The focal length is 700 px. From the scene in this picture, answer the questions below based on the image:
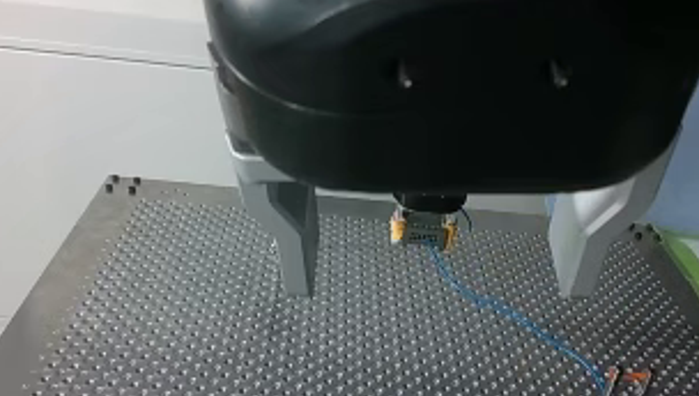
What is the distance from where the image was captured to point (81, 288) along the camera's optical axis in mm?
782

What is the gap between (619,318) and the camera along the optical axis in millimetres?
832

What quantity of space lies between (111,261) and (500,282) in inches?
18.70

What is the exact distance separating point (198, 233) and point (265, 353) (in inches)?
9.95

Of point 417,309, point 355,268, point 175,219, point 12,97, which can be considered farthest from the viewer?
point 12,97

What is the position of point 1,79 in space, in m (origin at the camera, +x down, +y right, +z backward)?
(-0.226, -0.669, -1.407)

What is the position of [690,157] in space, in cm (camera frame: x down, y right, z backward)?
(-7.2, 60.5, -121.9)

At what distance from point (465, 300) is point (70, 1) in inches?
45.74

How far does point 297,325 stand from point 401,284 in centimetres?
15.6

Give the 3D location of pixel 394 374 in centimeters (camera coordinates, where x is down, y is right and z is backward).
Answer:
(18.0, 4.6, -70.5)

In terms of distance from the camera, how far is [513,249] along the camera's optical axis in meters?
0.960

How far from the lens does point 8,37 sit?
138.1 centimetres

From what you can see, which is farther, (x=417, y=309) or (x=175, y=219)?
(x=175, y=219)

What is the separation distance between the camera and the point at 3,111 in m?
1.435

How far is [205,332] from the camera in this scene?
0.737 m

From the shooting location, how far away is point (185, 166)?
1.497m

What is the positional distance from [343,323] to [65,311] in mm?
292

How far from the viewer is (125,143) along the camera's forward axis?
1.471m

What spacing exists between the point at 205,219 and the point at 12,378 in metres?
0.346

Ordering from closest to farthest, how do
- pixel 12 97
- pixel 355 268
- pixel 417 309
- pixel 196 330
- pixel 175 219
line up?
1. pixel 196 330
2. pixel 417 309
3. pixel 355 268
4. pixel 175 219
5. pixel 12 97

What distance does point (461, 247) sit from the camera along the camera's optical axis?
0.950 meters

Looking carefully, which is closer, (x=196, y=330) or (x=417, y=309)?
(x=196, y=330)

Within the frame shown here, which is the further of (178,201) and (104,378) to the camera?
(178,201)
